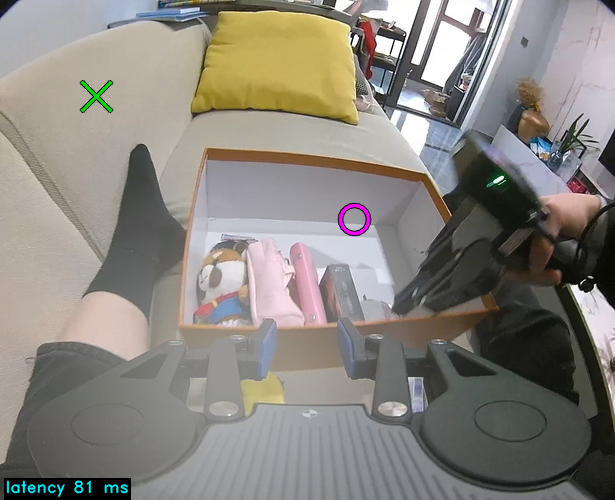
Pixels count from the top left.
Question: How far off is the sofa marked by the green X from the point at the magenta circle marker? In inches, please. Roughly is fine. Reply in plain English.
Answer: The estimated distance from the sofa marked by the green X to the point at the magenta circle marker is 17 inches.

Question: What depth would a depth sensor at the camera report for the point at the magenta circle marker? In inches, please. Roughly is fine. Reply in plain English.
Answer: The point at the magenta circle marker is at a depth of 16 inches.

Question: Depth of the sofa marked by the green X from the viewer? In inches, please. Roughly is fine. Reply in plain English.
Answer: Relative to the camera, the sofa marked by the green X sits at a depth of 11 inches.

